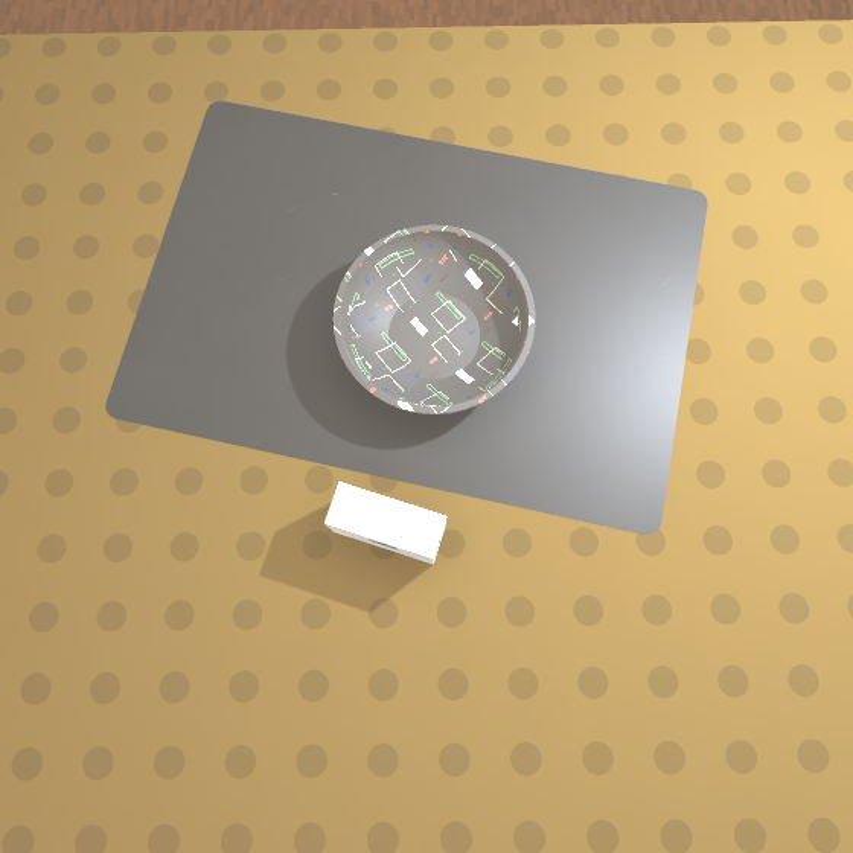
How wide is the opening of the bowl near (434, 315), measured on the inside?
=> About 14.3 cm.
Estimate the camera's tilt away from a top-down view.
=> About 15°.
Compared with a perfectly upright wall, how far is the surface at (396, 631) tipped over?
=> About 90°.
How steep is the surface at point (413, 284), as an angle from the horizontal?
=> About 34°.
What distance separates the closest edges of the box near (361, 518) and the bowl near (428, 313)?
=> About 6.6 cm.
